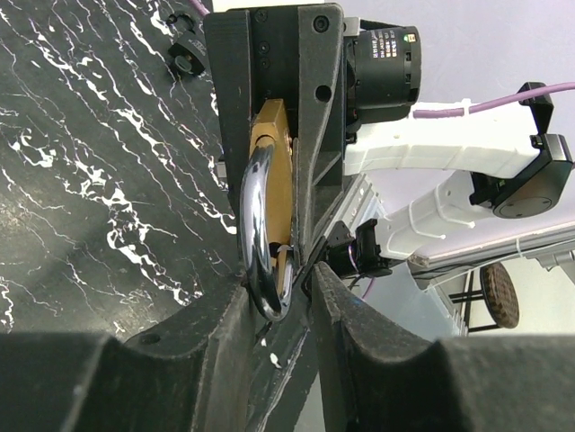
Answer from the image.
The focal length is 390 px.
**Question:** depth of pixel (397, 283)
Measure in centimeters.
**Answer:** The depth is 89.4cm.

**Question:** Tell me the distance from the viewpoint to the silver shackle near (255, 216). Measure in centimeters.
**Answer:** 12.0cm or so.

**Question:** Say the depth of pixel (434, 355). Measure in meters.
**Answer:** I'd estimate 0.037m.

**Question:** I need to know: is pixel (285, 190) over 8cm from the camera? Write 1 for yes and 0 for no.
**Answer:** 1

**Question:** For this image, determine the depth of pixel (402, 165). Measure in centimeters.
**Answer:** Around 37.1cm.

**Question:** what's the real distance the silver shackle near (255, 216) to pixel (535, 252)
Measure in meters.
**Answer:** It comes to 0.888m.

